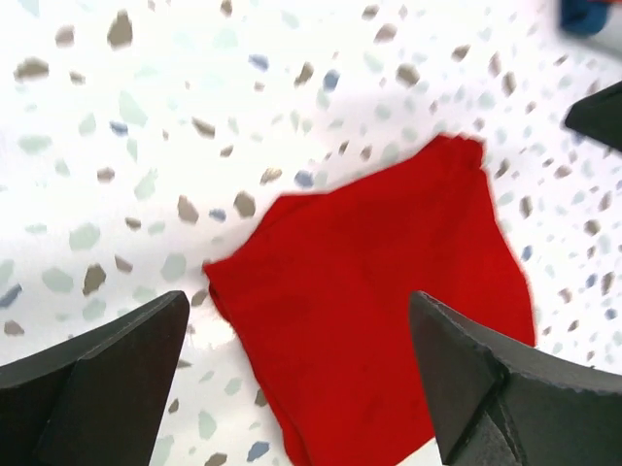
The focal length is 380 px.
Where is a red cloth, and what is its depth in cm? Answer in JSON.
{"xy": [312, 295], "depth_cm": 27.9}
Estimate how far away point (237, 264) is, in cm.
26.5
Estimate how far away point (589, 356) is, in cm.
40.9
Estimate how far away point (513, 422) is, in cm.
7.1
